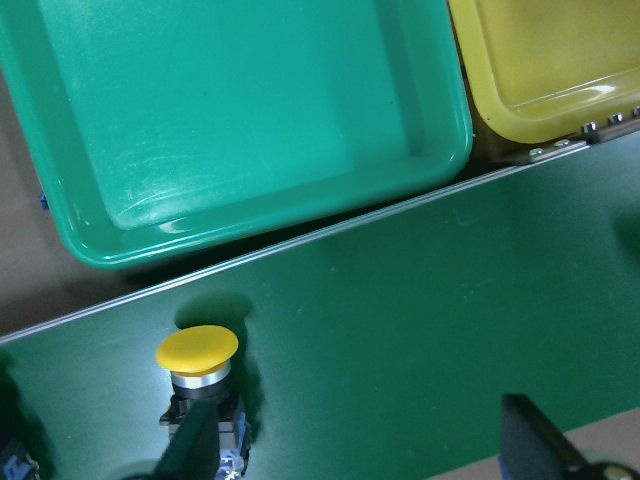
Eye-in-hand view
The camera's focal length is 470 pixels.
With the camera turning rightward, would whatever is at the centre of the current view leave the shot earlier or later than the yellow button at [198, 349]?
later
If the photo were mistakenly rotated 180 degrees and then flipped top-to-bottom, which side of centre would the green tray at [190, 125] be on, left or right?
right
